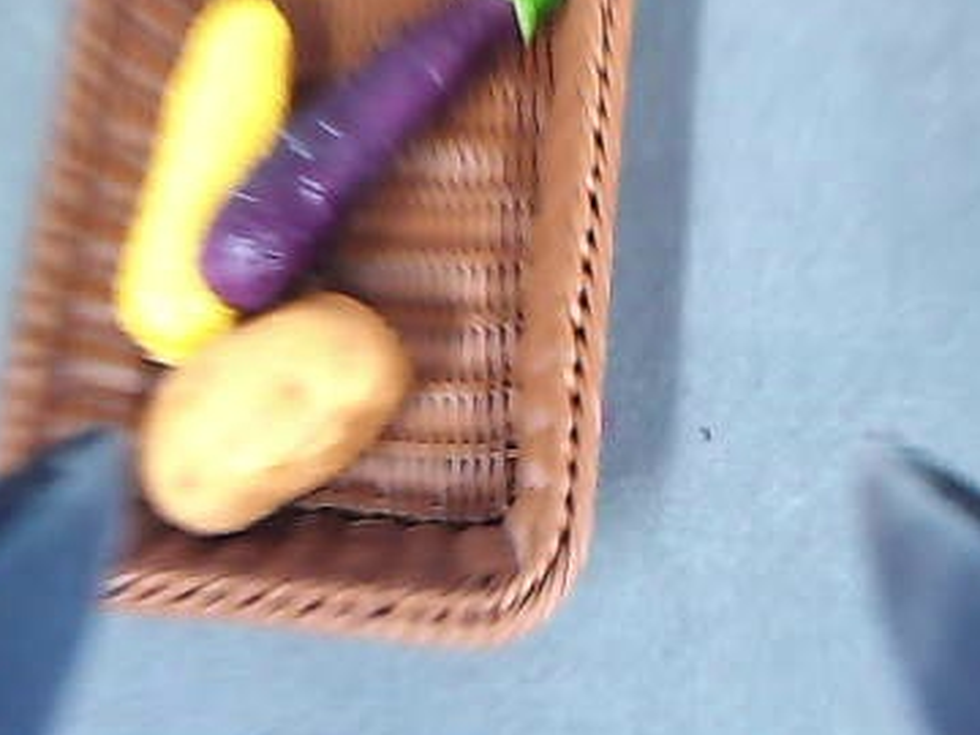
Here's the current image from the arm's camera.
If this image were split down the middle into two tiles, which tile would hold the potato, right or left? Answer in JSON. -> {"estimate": "left"}
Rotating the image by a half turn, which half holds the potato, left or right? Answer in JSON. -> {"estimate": "right"}
